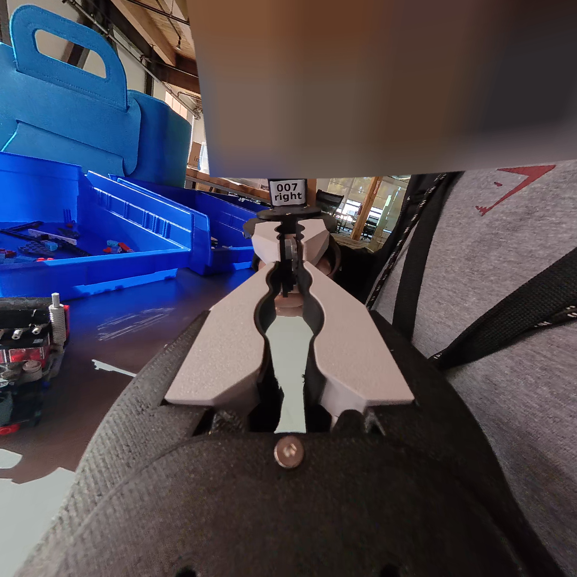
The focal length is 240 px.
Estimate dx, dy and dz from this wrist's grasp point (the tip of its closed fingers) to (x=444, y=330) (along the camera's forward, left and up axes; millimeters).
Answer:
(14, -107, -45)

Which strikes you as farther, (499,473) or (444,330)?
(444,330)

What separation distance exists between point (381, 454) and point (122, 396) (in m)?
0.066

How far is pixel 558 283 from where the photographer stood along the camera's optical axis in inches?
4.30

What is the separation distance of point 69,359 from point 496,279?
0.311 meters

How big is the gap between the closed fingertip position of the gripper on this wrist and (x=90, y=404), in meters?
0.170

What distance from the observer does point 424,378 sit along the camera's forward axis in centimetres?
6.9

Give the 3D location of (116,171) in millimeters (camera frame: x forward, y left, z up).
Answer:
(517, 368, 251)

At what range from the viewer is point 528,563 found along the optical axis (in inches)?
1.57

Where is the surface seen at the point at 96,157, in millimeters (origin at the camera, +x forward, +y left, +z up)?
(502, 399, 272)

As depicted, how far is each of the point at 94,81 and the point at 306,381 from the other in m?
0.651

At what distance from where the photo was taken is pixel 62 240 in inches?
14.07

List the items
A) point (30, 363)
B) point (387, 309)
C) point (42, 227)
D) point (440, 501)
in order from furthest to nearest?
1. point (42, 227)
2. point (387, 309)
3. point (30, 363)
4. point (440, 501)

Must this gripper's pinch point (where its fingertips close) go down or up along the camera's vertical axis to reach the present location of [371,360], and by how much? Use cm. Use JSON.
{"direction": "down", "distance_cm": 3.8}

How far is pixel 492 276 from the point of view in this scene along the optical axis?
145 millimetres

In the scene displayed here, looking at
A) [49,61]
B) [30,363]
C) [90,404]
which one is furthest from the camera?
[49,61]

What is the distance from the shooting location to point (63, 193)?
42.8 centimetres

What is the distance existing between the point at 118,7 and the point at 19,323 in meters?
7.149

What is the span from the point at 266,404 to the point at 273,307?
0.436ft

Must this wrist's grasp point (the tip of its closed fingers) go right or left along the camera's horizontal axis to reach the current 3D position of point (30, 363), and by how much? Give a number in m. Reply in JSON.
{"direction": "left", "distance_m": 0.158}

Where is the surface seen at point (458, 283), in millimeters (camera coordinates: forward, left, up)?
(166, -117, 3)

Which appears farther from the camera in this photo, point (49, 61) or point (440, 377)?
point (49, 61)

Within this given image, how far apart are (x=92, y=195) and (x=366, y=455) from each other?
0.562 m

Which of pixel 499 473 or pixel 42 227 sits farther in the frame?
pixel 42 227

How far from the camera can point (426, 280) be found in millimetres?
198

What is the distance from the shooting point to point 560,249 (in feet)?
0.386

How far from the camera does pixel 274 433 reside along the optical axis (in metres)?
0.053
